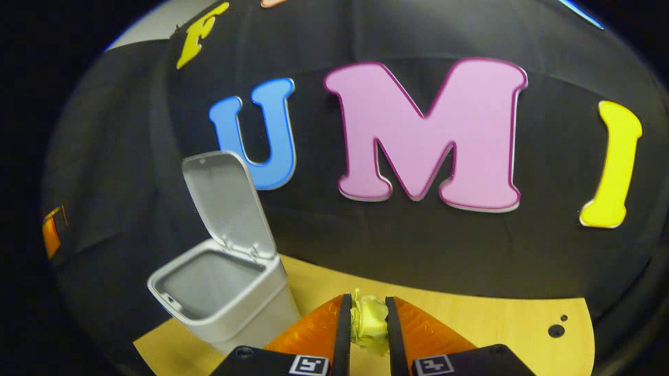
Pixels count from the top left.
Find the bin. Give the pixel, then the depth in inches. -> <223, 294>, 16 in
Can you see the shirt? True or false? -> false
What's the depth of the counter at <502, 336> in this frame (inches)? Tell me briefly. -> Somewhere near 11 in.
